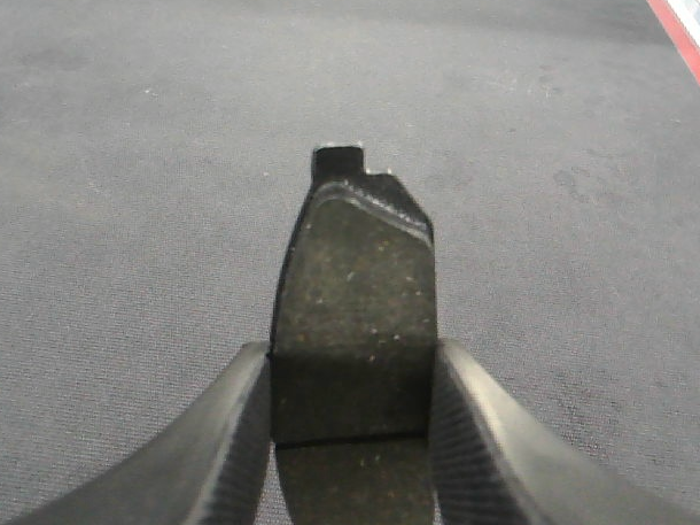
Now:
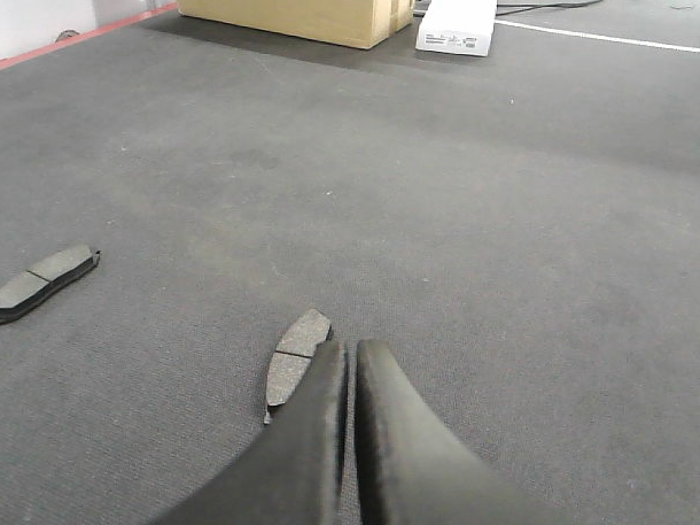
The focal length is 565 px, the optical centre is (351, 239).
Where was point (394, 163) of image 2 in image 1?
[219, 49]
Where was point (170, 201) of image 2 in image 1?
out of view
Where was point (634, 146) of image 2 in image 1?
[464, 6]
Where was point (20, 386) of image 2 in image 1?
out of view
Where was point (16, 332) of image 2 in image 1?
out of view
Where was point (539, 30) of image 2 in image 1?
out of view
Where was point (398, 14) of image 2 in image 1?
out of view
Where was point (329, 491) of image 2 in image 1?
on the gripper
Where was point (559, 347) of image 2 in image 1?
hidden
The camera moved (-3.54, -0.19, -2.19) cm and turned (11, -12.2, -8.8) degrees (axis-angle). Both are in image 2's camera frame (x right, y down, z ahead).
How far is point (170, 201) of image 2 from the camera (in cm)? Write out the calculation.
Same point in image 1: out of view, so can't triangulate
Estimated depth ~ 62.5 cm
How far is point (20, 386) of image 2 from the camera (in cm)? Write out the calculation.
Same point in image 1: out of view, so can't triangulate
Estimated depth ~ 41.6 cm
